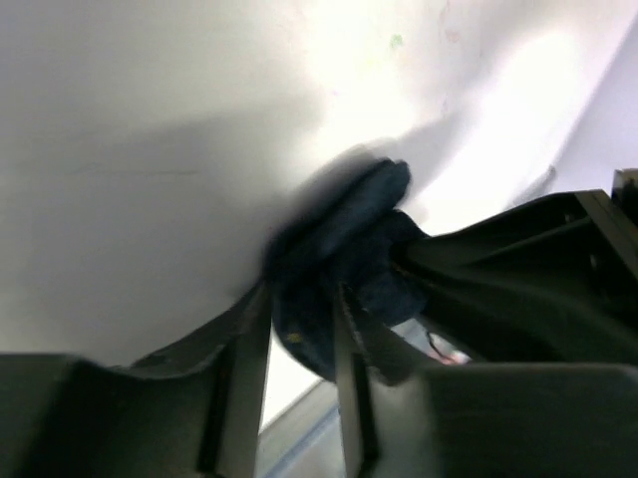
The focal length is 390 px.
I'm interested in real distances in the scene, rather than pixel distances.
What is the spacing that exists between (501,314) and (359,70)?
9.8 centimetres

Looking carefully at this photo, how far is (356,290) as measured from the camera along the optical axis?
0.161m

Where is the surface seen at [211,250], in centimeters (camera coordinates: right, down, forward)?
(-3.3, 0.3, 12.3)

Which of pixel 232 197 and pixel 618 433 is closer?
pixel 618 433

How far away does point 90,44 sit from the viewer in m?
0.070

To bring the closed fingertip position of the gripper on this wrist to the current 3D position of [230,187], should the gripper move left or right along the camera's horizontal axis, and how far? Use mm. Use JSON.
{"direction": "left", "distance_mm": 20}

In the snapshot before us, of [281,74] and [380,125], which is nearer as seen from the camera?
[281,74]

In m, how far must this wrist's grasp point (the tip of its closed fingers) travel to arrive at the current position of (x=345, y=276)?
0.021

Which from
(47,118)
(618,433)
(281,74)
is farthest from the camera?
(281,74)

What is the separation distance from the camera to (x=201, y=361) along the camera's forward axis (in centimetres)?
7.3

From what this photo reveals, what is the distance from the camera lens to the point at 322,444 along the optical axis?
1.183ft

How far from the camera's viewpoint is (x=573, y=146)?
23.53 inches

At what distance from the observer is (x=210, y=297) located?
135 mm

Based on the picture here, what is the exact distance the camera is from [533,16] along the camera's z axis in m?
0.222

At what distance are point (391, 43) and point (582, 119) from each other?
1.915ft

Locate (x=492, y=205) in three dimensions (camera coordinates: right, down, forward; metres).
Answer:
(0.188, -0.039, 0.416)

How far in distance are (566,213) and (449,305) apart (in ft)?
0.196

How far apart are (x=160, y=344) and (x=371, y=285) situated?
0.082 meters

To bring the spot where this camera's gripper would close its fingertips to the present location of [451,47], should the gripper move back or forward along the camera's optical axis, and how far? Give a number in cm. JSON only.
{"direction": "forward", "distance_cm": 2.0}

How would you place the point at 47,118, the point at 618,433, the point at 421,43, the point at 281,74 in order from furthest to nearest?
the point at 421,43 → the point at 281,74 → the point at 47,118 → the point at 618,433

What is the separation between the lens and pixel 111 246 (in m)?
0.095

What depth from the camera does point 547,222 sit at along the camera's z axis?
0.522ft

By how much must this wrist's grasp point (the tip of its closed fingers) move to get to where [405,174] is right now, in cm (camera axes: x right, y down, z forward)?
(4.5, -4.8, 2.5)

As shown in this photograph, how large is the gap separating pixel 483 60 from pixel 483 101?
0.036m

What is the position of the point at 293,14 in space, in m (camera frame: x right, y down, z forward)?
(-0.006, -0.058, 0.099)

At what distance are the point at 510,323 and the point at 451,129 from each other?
0.116m
